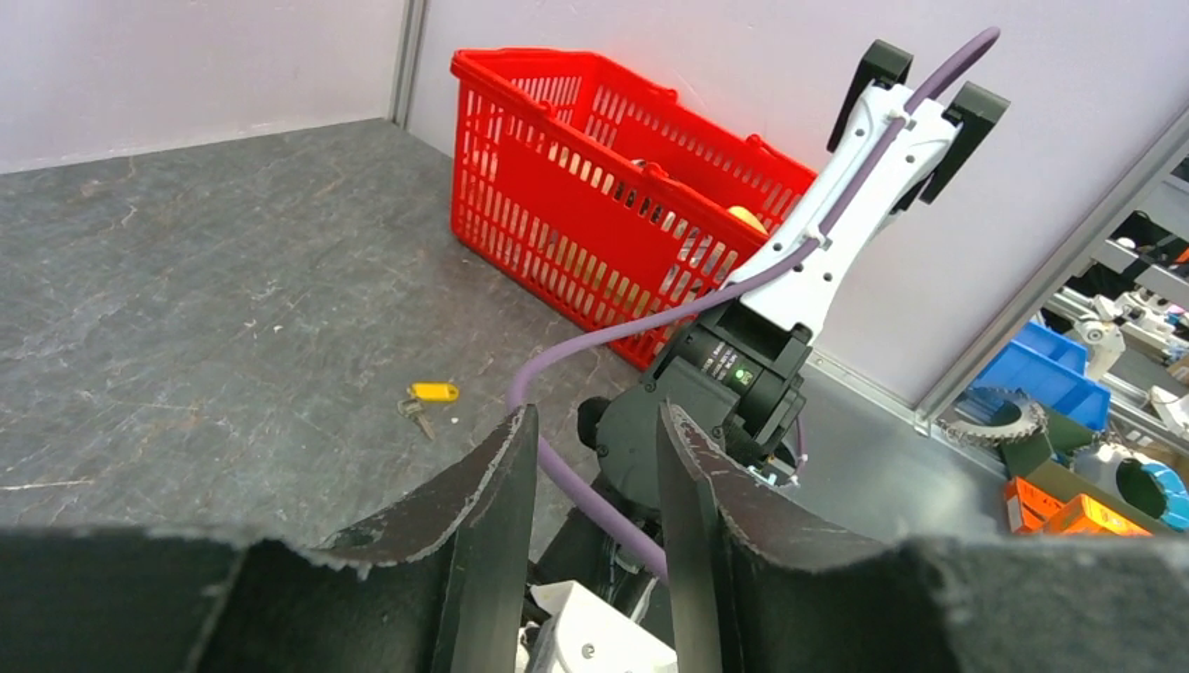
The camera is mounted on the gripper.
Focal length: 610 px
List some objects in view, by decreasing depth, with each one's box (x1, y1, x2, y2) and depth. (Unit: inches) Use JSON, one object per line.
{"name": "blue plastic bin", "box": [974, 322, 1110, 432], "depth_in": 36.5}
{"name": "orange box", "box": [1004, 478, 1064, 534], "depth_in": 30.1}
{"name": "orange box", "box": [1042, 494, 1150, 536], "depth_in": 27.1}
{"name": "red plastic basket", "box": [451, 49, 815, 329], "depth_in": 26.8}
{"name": "yellow key tag", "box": [409, 383, 458, 402], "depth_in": 23.8}

